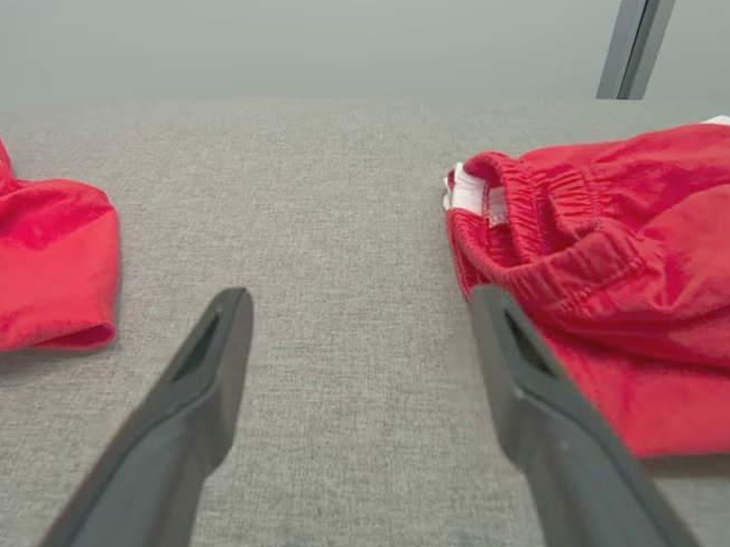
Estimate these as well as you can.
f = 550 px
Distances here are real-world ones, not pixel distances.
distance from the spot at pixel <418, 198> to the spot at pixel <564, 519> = 22 centimeters
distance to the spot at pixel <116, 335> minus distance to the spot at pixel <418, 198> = -6 centimeters
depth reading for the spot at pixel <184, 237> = 26 centimeters
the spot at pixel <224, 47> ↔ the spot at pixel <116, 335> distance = 51 centimeters
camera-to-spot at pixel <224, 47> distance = 64 centimeters
